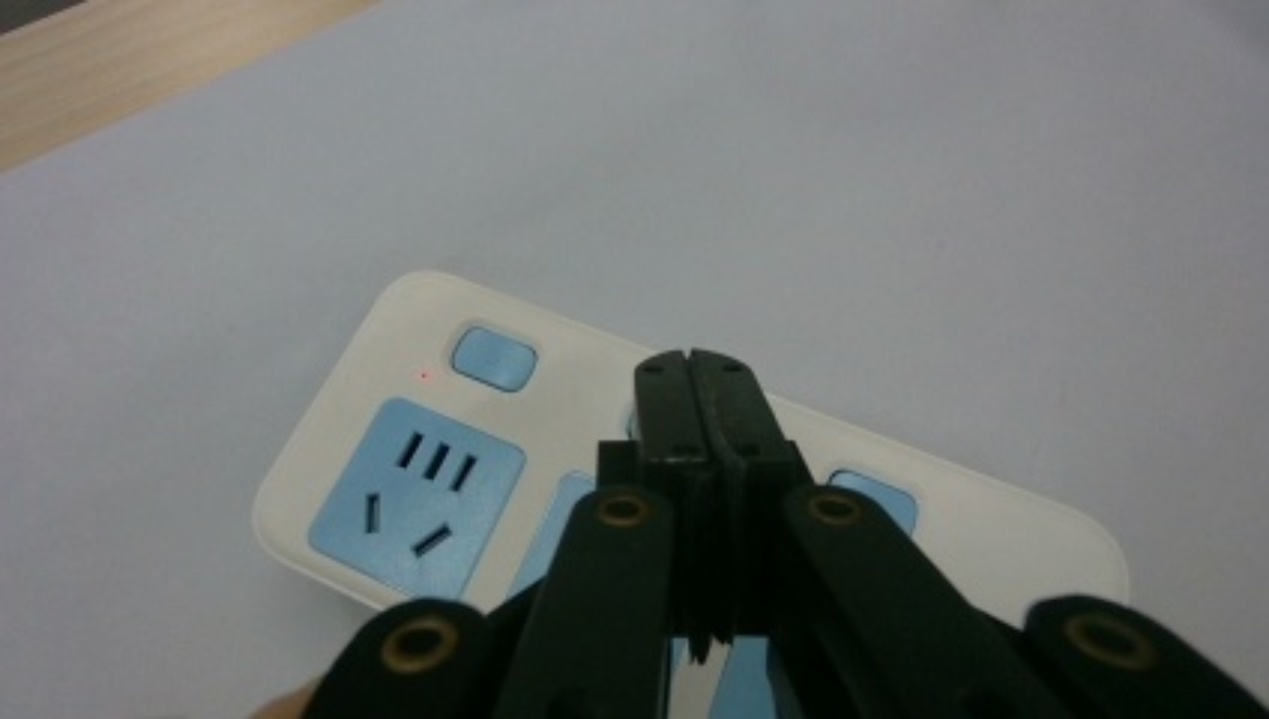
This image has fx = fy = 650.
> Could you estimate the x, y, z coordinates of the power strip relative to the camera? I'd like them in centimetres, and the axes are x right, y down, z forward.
[-4.2, 2.4, 13.3]
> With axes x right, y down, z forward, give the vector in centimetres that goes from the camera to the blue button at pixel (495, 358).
[-3.1, 0.0, 14.3]
